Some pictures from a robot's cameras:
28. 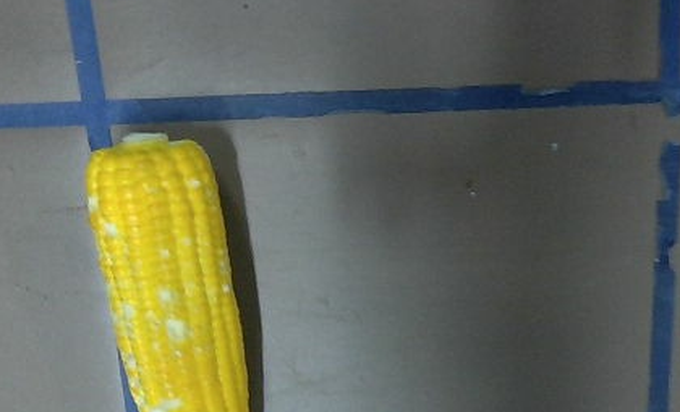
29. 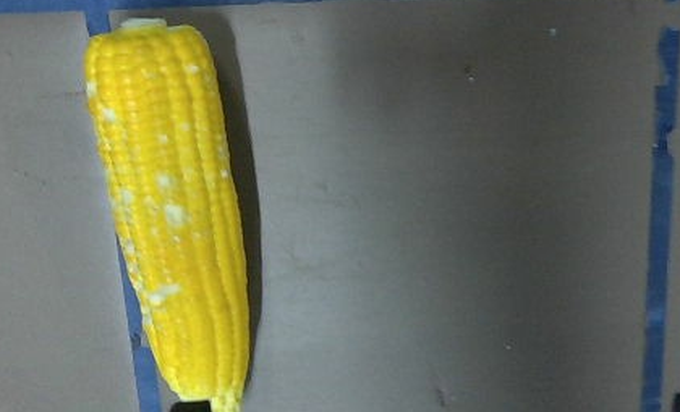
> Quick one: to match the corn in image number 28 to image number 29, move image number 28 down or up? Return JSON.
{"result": "up"}
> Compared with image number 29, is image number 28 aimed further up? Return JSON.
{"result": "yes"}
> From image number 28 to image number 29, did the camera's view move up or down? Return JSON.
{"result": "down"}
